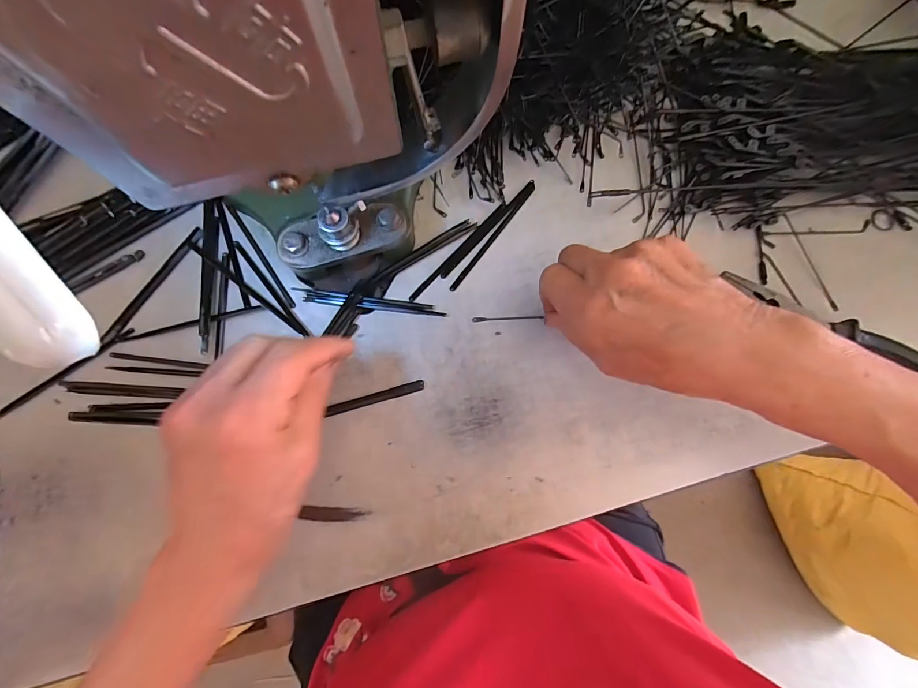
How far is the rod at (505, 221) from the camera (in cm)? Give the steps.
Edges: (534, 182), (449, 288)
Actual span ≈ 9.8 cm
Apparent span = √((534 − 449)² + (288 − 182)²) = 136 px
Focal length ≈ 410 px
Depth = focal length × actual span ÷ apparent span = 410 × 9.8 ÷ 136 = 29.5 cm
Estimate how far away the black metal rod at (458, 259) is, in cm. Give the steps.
Edges: (504, 208), (413, 300)
Actual span ≈ 9.3 cm
Apparent span = √((504 − 413)² + (300 − 208)²) = 129 px
Depth = focal length × actual span ÷ apparent span = 410 × 9.3 ÷ 129 = 29.6 cm
